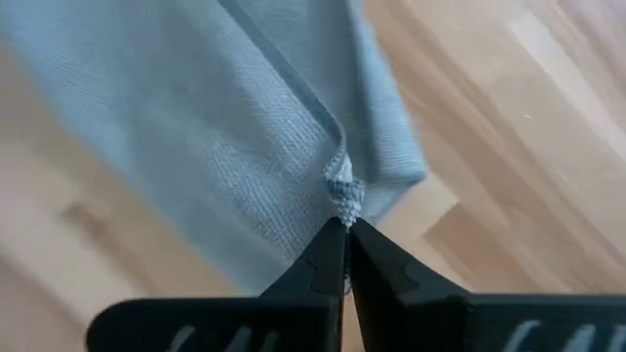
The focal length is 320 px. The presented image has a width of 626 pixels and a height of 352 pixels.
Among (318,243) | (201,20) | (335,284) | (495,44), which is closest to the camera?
(335,284)

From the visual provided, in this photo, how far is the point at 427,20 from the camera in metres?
0.180

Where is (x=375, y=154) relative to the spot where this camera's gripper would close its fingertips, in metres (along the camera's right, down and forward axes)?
(0.020, -0.030, 0.062)

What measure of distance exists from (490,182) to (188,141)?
179mm

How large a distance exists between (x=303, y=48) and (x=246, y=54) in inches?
1.19

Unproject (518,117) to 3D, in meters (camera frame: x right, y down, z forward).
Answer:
(0.120, -0.035, 0.188)

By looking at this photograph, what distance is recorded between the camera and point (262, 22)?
170 mm

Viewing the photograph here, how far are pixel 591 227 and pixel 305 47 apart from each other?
0.207m

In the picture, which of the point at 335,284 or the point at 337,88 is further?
the point at 337,88

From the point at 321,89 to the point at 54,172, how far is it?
0.164m

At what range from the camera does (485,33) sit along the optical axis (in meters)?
0.182

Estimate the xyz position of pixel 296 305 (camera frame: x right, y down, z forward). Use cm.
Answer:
(-0.2, 1.4, 3.4)

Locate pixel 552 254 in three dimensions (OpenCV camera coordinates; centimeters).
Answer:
(14.8, 4.9, 19.8)

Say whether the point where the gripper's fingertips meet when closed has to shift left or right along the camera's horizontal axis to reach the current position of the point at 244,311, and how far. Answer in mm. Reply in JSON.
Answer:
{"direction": "left", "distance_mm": 19}

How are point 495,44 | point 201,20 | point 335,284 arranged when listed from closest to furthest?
point 335,284
point 201,20
point 495,44

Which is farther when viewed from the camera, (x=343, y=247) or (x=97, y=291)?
(x=97, y=291)

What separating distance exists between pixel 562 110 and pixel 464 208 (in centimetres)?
8.3

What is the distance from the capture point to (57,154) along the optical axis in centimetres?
18.3

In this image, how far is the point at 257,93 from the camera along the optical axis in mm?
159

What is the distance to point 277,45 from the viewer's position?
168mm

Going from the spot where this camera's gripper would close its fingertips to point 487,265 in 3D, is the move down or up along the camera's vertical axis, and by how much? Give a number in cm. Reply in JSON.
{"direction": "down", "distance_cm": 3.7}

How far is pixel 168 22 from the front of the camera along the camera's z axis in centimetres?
16.6

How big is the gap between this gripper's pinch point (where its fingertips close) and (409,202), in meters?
0.093

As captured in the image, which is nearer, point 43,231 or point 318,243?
point 318,243

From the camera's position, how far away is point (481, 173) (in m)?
0.191

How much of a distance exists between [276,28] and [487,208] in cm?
16.3

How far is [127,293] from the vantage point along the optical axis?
0.194m
